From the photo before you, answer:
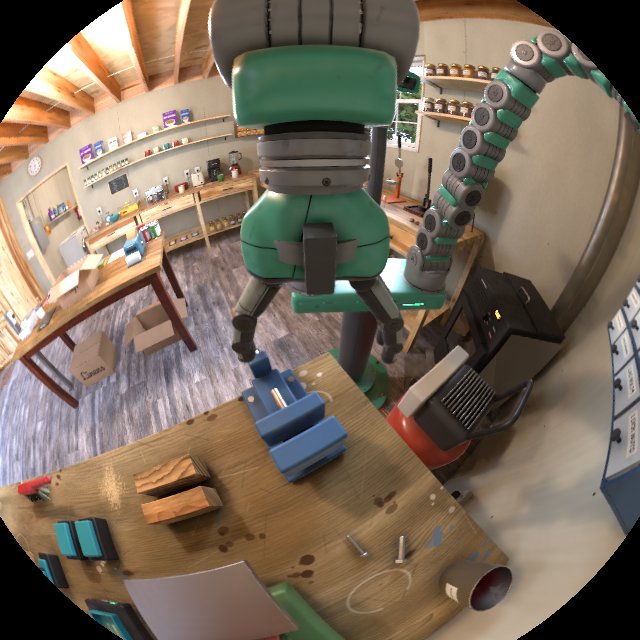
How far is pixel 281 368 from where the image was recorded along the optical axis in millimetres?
1526

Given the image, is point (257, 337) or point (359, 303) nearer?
point (359, 303)

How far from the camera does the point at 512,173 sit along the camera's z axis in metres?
0.809

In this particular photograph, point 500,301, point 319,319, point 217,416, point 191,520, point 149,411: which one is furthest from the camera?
point 319,319

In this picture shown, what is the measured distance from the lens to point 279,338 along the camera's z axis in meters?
1.715

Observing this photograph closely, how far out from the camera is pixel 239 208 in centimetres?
322.2

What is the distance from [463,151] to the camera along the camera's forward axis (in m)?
0.373

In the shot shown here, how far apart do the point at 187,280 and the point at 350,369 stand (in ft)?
7.157

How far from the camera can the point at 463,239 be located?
103.2 centimetres

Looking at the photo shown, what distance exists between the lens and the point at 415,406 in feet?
2.077

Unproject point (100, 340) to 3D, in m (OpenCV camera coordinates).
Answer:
(-1.927, 0.180, 1.314)

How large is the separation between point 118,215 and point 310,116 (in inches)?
127.87

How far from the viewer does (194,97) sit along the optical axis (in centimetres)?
164.0

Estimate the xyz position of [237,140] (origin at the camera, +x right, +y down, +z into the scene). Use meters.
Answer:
(-1.221, -2.656, 2.450)

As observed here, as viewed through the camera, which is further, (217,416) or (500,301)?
(500,301)

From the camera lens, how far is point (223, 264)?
2514 millimetres

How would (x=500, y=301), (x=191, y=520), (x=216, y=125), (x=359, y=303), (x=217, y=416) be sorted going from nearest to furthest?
(x=191, y=520)
(x=217, y=416)
(x=359, y=303)
(x=500, y=301)
(x=216, y=125)

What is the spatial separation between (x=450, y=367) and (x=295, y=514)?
647mm

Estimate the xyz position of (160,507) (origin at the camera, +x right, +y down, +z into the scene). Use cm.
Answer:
(-26.1, 30.7, 21.1)

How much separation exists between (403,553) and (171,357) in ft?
6.267

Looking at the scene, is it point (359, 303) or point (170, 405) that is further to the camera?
point (170, 405)

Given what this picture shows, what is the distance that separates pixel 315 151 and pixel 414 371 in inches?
63.18

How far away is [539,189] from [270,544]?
1830 mm
